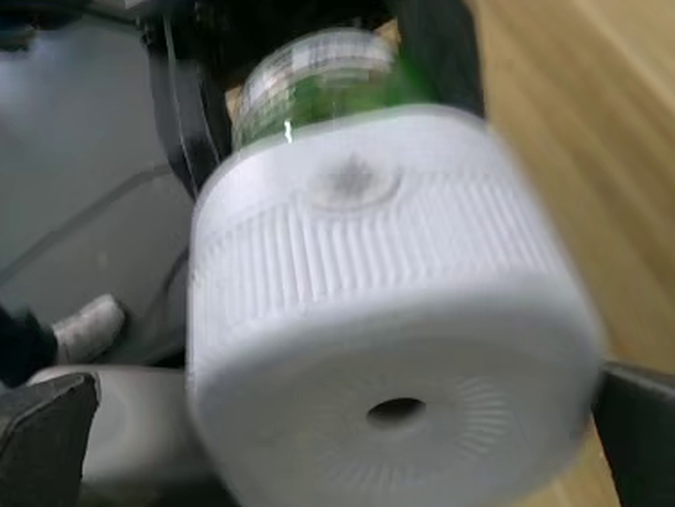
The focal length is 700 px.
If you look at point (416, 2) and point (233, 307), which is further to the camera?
point (416, 2)

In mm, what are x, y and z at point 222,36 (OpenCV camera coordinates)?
(-29, -54, 176)

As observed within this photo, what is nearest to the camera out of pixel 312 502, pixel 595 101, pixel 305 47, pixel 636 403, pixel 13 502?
pixel 13 502

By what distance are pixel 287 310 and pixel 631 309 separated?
11.36 inches

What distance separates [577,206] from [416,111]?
11.27 inches

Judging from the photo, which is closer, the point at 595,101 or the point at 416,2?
the point at 416,2

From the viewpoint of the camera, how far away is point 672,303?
331mm

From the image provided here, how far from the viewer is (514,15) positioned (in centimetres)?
48.8

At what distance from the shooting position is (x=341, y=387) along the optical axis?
0.091 m

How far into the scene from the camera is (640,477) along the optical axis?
8.7 centimetres

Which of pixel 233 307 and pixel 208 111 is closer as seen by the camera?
pixel 233 307

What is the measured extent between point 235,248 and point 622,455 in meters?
0.059

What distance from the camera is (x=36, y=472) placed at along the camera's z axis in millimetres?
75

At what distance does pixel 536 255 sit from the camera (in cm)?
9.3

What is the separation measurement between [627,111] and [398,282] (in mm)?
364

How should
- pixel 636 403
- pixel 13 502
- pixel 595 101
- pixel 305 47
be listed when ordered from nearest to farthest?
pixel 13 502 → pixel 636 403 → pixel 305 47 → pixel 595 101

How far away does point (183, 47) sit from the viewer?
17.1cm

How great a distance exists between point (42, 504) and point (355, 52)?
10.3cm

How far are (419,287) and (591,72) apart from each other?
0.390 meters

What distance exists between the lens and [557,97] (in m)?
0.431

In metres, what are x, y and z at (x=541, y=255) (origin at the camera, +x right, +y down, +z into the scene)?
(0.027, 0.000, 0.093)

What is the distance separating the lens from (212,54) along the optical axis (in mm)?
174

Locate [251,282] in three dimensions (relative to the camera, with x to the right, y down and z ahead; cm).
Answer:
(-1.2, 0.4, 9.3)
